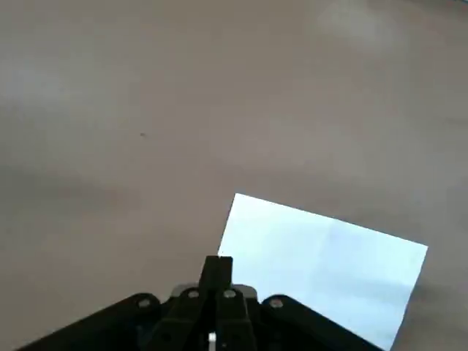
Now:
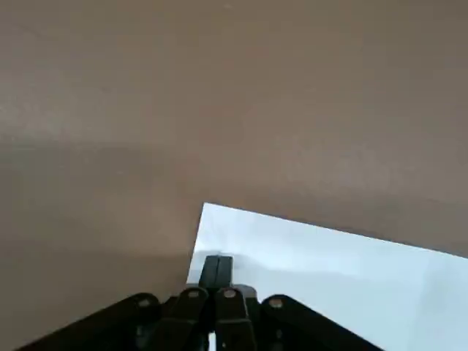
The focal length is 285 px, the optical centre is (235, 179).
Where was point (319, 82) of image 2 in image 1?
[286, 143]
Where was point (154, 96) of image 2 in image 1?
[214, 147]
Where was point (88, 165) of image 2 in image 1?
[184, 176]
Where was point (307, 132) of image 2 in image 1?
[279, 166]
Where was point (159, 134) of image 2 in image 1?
[215, 164]
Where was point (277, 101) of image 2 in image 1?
[267, 151]
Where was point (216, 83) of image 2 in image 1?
[241, 142]
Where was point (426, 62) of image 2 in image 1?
[334, 136]
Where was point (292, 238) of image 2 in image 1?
[269, 211]
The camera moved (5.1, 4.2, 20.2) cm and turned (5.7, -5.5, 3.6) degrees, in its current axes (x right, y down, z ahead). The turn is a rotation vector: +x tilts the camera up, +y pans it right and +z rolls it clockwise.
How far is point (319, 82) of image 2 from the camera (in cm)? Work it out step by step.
Match in image 1: (286, 143)
Lens distortion: small
Without the rotation = (286, 143) rotated by (-5.7, 5.5, -3.6) degrees = (313, 167)
Disparity in y = 167 - 82 = 85 px
Pixels from centre = 167 - 179 = -12 px
Depth = (focal length × move down - pixels from centre × move ahead) / disparity = (285 × 4.2 - (-12) × 20.2) / 85 = (1197 - (-242.4)) / 85 = 1439.4 / 85 = 16.9 cm
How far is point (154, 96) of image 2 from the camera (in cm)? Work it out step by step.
Match in image 1: (214, 147)
Lens distortion: small
Without the rotation = (214, 147) rotated by (-5.7, 5.5, -3.6) degrees = (240, 176)
Disparity in x = 240 - 154 = 86 px
Pixels from centre = 240 - 235 = 5 px
Depth = (focal length × move right - pixels from centre × move ahead) / disparity = (285 × 5.1 - 5 × 20.2) / 86 = (1453.5 - 101) / 86 = 1352.5 / 86 = 15.7 cm
